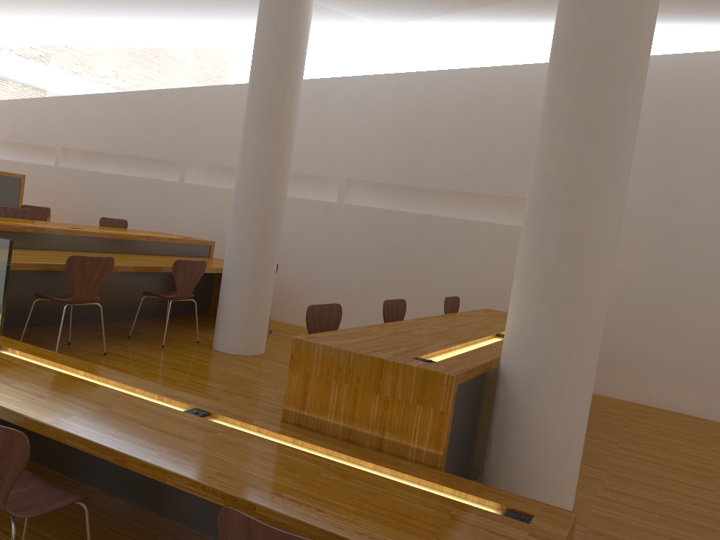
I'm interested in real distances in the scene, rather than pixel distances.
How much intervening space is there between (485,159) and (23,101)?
6711 mm

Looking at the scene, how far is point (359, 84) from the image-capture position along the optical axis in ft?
22.5

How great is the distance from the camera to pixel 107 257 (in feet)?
14.5

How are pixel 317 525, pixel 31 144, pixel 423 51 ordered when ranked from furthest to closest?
1. pixel 31 144
2. pixel 423 51
3. pixel 317 525

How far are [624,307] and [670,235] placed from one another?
0.72 m

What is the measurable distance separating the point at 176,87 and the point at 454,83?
3647mm

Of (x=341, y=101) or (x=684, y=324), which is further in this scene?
(x=341, y=101)

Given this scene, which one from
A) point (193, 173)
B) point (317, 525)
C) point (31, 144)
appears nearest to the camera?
point (317, 525)

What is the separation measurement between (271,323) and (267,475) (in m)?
4.82

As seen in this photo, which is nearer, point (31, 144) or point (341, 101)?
point (341, 101)

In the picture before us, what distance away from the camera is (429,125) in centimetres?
650

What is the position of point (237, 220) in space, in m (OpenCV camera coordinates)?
(-0.97, -0.39, 5.18)

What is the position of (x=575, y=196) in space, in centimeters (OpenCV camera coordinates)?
(92, -31, 277)

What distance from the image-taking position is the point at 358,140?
22.5 feet

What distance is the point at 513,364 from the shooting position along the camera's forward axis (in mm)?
2910

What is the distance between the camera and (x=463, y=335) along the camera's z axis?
3.73 meters

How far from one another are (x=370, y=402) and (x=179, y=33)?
680cm

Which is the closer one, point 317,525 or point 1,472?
point 317,525

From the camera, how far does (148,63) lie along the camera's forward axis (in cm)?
831

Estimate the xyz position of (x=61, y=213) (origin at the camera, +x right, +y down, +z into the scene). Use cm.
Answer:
(-401, -76, 880)

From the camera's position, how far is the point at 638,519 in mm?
2971

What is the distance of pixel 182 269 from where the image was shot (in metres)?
5.12

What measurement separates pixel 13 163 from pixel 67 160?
0.94 m
